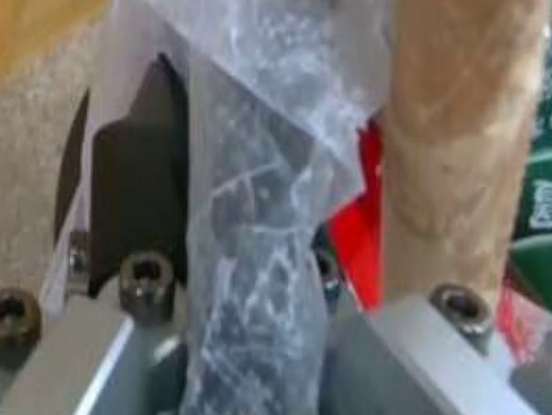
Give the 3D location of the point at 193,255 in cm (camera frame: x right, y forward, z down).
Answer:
(-1.3, 10.3, 0.5)

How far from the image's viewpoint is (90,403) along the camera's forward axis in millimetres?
78

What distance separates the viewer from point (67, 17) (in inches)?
20.87

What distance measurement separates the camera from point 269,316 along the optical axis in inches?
4.02

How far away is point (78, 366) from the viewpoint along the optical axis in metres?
0.082

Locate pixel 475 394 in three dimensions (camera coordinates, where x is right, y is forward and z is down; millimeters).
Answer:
(22, 86, 15)

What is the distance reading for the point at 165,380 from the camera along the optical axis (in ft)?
0.325

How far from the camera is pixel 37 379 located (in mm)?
79

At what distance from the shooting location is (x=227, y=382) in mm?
100

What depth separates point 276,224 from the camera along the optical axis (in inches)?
4.10

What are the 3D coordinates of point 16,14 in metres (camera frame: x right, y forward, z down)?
(-0.185, 0.461, -0.103)

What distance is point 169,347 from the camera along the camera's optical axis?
0.098 metres
